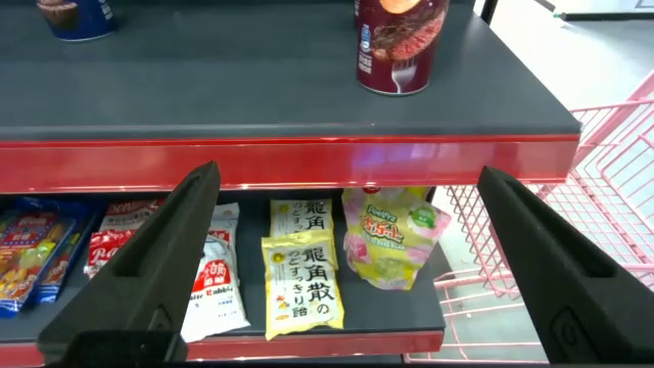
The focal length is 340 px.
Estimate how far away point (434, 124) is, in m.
0.242
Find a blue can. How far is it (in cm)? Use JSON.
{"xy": [80, 19], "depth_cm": 34.6}
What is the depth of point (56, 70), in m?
0.314
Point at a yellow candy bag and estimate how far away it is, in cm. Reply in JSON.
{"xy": [302, 295], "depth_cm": 54.5}
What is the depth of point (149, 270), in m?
0.081
